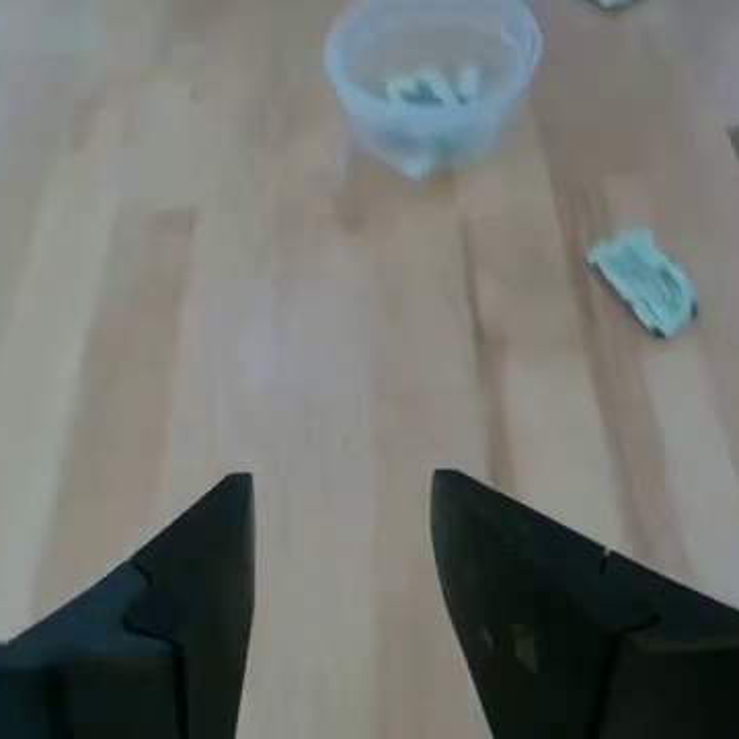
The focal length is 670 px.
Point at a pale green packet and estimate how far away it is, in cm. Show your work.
Location: (637, 269)
Edge pixels: (614, 240), (684, 322)
Span in the image = √((684 - 614)² + (322 - 240)²) = 108 px
True span ≈ 5.1 cm
Distance = focal length × true span / span in the image = 670 × 5.1 / 108 = 31.6 cm
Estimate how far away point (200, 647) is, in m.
0.07
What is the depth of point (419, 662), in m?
0.24
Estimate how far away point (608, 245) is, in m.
0.32
